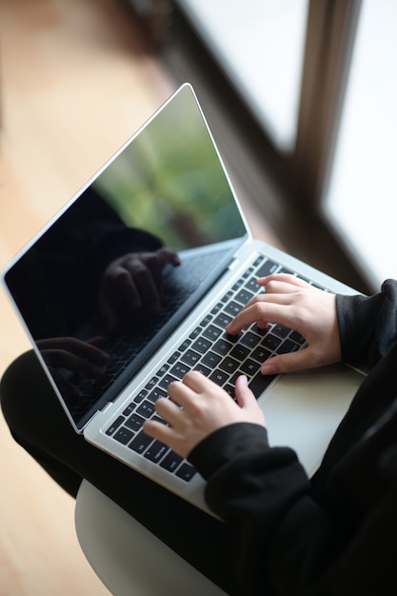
[request] which is bigger between the laptop screen located at column 128, row 256 and the laptop keyboard located at column 208, row 363
[reply] the laptop screen
[request] Depth estimate for the laptop keyboard located at column 208, row 363, please.
[reply] roughly 1071 mm
[request] Work out how far the laptop screen located at column 128, row 256 is from the camera's viewpoint.
[reply] roughly 1043 mm
